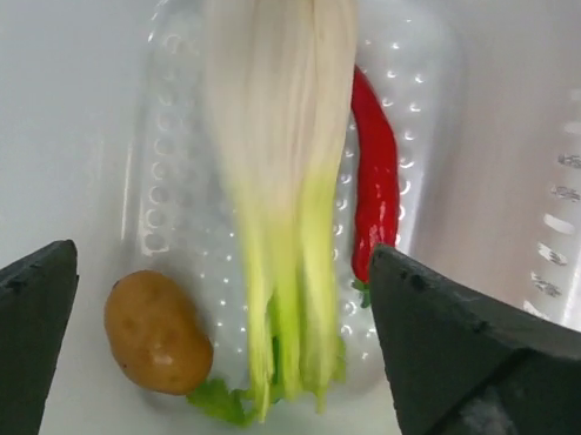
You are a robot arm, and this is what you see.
**Question:** Someone behind the camera has a finger on the brown potato at 155,333. Should I tell them to slide it right or left to reach the red chilli at 374,169?
**Answer:** right

**Question:** Which side of the brown potato at 155,333 would you tap to send it toward the middle of the picture, left or right?
**Answer:** left

**Question:** In a top-to-bottom list of what's in the photo, would the brown potato at 155,333 be placed ahead of the red chilli at 374,169?
**Answer:** no

**Question:** If you rotated this photo by 180 degrees, would the red chilli at 374,169 be the higher of the two, compared with the brown potato at 155,333?
**Answer:** no

